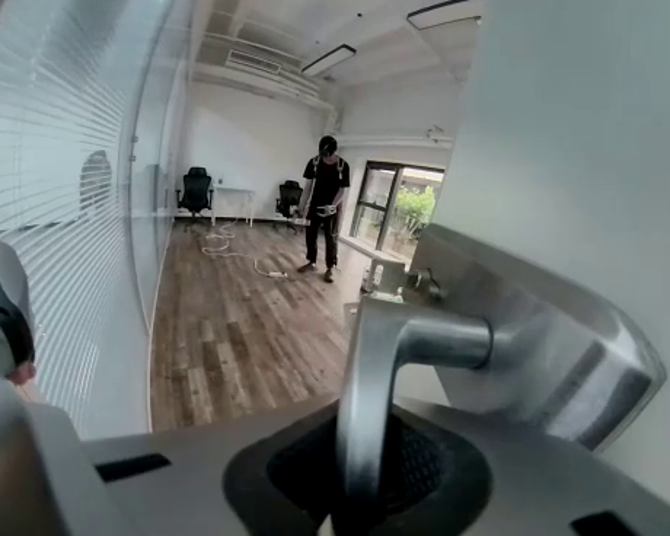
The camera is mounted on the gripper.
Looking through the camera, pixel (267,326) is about 176 centimeters away.
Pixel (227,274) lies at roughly 250 centimeters from the camera.
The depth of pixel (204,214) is 438 centimeters.
